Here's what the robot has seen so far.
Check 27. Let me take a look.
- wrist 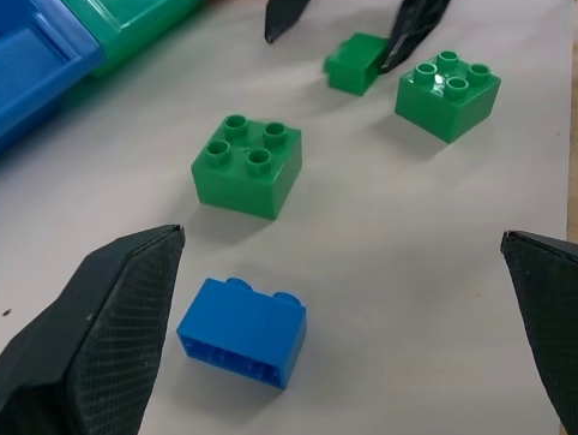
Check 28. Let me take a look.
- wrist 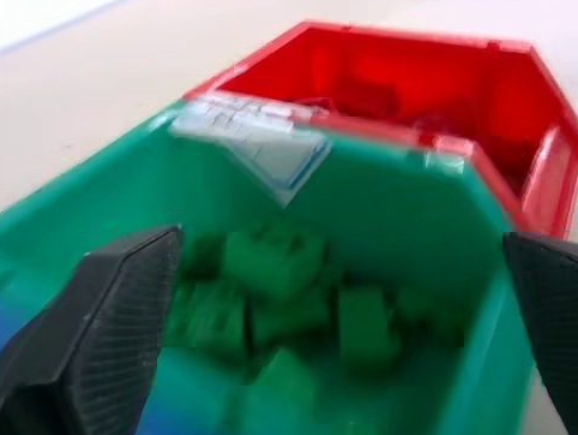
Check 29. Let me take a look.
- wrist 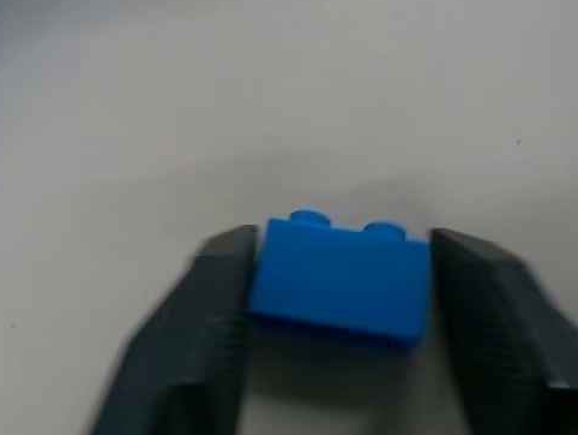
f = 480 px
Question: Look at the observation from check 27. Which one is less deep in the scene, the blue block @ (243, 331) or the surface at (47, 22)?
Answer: The blue block @ (243, 331) is closer to the camera.

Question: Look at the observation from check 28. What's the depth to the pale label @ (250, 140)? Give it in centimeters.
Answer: 20.5 centimetres from the camera.

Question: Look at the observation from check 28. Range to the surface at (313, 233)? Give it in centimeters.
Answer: It's about 21.2 centimetres away.

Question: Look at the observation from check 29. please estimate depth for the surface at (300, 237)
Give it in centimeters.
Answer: About 9.3 centimetres.

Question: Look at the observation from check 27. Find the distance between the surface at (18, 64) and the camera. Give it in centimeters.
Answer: About 18.0 centimetres from the camera.

